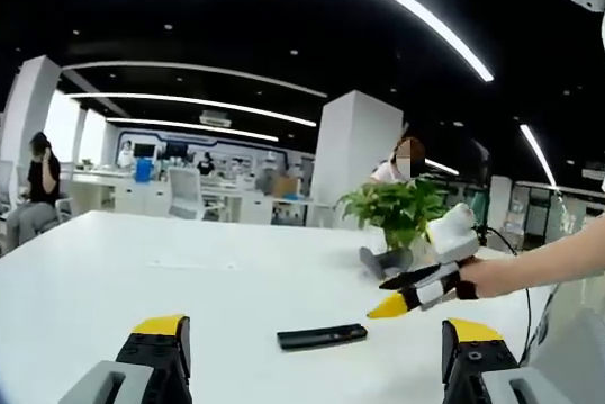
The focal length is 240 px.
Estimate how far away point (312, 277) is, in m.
0.611
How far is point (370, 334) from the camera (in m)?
0.367
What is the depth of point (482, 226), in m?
1.486
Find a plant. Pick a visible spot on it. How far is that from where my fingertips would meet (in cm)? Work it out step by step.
Where the fingertips would meet: at (315, 294), depth ≈ 12.4 cm
Plant: at (400, 207), depth ≈ 69.7 cm
Forward = object depth - fingertip depth = 69.7 - 12.4 = 57.3 cm
Right of the fingertips ≈ 24.9 cm
Down from the fingertips ≈ -3.6 cm
Straight-line distance = sqrt(forward^2 + right^2 + down^2) = sqrt(57.3^2 + 24.9^2 + (-3.6)^2) = 62.6 cm
